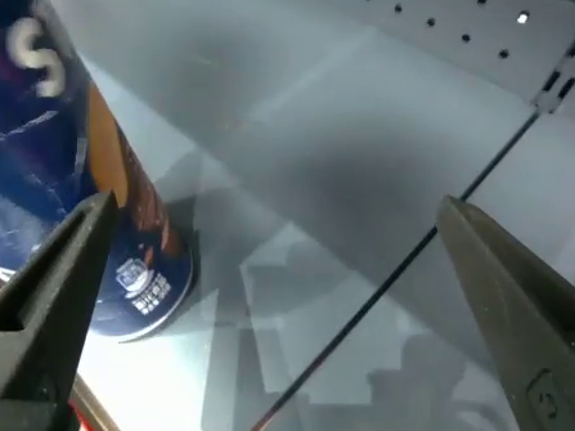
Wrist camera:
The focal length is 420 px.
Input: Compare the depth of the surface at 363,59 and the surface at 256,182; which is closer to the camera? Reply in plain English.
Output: The surface at 256,182 is closer to the camera.
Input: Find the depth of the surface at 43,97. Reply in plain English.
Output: I'd estimate 102 mm.
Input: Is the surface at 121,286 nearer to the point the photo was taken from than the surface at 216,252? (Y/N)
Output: Y
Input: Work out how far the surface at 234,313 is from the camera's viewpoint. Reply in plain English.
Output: Depth: 212 mm.
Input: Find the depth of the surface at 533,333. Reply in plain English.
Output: Its depth is about 86 mm.
